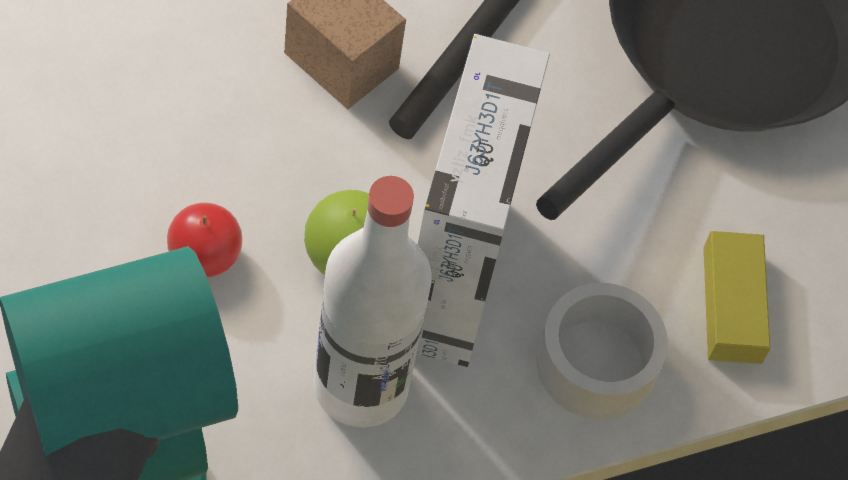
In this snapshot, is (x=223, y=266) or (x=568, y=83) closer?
(x=223, y=266)

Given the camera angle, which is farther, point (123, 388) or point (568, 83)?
point (568, 83)

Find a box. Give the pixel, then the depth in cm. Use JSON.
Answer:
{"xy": [475, 190], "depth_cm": 147.4}

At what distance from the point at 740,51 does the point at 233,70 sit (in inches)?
17.53

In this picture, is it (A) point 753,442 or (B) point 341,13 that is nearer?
(B) point 341,13

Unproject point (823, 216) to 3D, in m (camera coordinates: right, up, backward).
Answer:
(0.339, 0.020, -1.760)

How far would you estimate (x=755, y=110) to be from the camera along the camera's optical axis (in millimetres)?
1801

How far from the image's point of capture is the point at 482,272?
152.1 cm

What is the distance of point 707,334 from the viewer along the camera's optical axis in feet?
5.551

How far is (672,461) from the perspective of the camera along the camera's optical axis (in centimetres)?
255.2

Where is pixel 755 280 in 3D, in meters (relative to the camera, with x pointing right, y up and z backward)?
(0.269, -0.033, -1.689)

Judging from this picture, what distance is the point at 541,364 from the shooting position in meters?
1.649

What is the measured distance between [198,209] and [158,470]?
0.894 feet

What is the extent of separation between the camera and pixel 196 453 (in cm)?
144.8

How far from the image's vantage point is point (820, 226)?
1755 millimetres

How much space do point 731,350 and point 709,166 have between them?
0.186 m

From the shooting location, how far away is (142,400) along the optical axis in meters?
1.206

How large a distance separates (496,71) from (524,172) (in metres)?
0.241

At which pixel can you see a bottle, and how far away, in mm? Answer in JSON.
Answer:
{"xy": [372, 312], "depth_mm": 1460}
